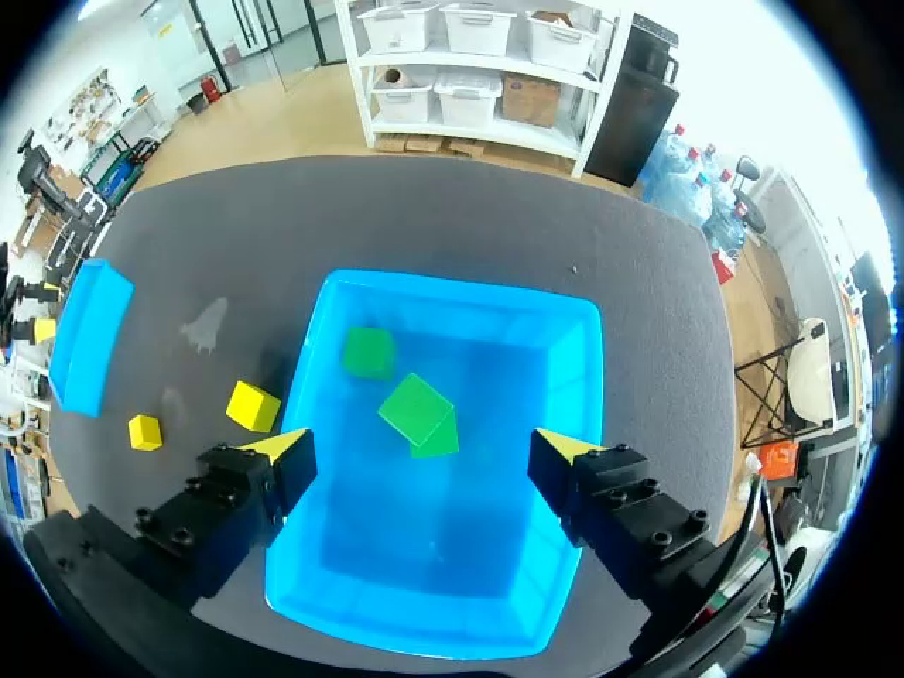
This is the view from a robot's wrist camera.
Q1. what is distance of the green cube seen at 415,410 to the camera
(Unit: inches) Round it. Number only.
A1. 6

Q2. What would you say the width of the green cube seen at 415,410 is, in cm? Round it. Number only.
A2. 3

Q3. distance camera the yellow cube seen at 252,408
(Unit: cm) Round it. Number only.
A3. 19

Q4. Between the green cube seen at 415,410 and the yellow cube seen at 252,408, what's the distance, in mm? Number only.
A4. 134

